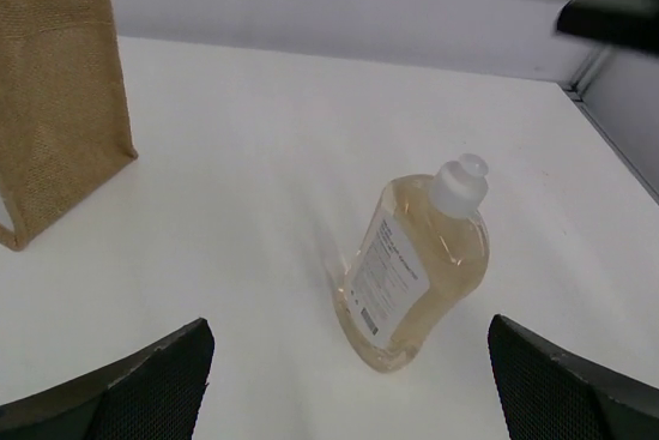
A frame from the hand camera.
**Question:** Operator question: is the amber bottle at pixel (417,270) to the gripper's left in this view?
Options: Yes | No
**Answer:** No

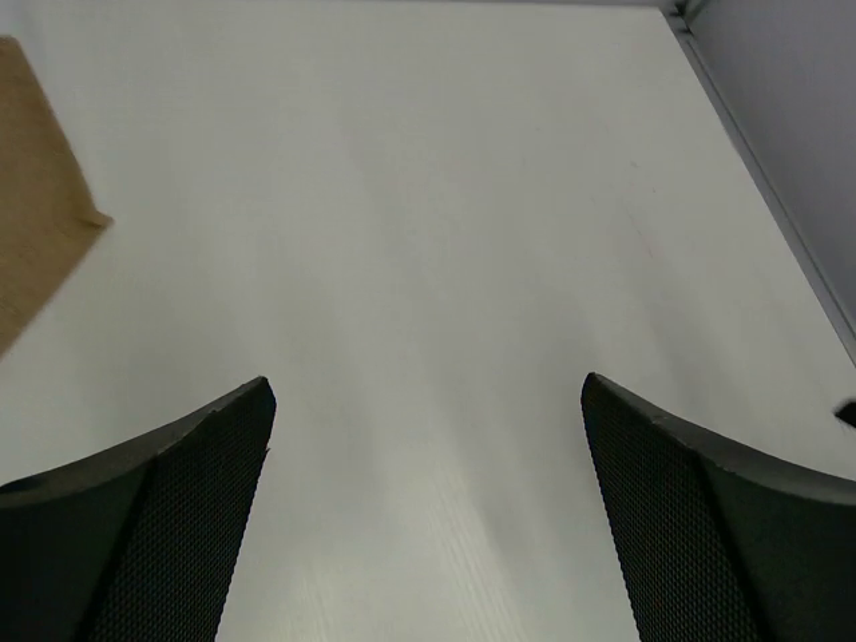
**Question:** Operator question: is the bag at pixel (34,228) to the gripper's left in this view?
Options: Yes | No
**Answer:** Yes

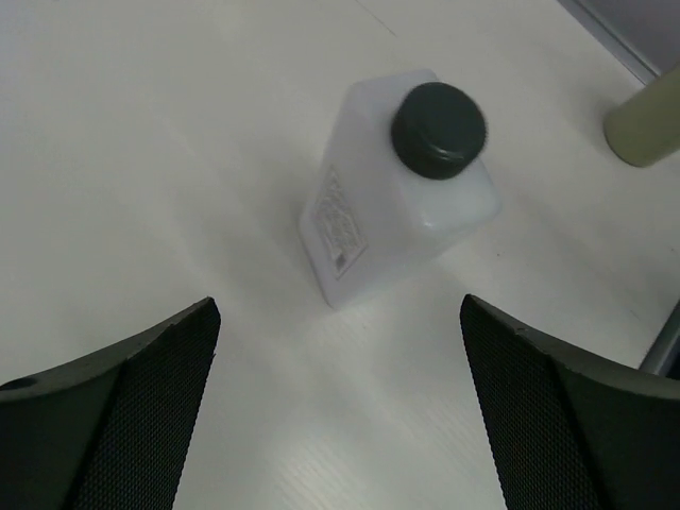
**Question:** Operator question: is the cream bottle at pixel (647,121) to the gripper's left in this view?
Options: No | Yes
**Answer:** No

